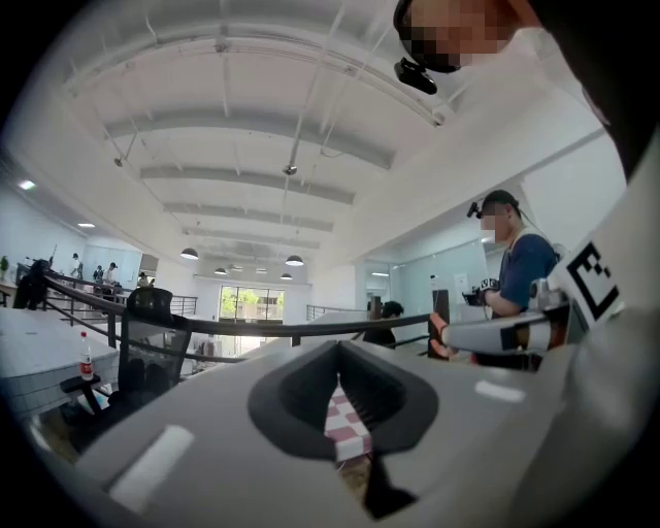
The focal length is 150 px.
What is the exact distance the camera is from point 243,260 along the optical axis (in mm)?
5778

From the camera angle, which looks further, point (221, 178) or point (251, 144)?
point (221, 178)

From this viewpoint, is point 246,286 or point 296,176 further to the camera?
point 246,286

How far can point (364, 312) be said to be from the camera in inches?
108.08

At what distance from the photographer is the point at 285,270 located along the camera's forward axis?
6.217 m

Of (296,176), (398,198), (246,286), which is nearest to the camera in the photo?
(398,198)

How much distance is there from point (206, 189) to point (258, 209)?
1.459 m

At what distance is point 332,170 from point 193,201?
3.805 metres

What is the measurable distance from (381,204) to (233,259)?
18.742 ft

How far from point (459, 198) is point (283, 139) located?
8.427 ft

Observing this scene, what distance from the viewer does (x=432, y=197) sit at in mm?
1841

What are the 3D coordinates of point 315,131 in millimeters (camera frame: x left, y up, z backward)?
(284, 2076, -1992)

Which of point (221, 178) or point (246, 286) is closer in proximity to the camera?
point (221, 178)

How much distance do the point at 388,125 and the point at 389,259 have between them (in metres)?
3.314

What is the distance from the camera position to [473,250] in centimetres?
269.1

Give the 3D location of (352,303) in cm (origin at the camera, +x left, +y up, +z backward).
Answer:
(-48.2, -101.0, -387.1)

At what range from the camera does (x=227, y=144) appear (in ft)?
6.751

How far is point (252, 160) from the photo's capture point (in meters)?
2.526

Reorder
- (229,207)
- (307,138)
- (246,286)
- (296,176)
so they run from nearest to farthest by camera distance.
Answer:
(307,138), (296,176), (229,207), (246,286)

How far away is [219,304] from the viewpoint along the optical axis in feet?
16.353

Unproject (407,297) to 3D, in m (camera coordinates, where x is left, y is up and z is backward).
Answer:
(-2.156, -0.968, -4.200)

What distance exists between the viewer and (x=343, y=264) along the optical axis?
4323 millimetres

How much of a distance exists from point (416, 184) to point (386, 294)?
316.2 centimetres
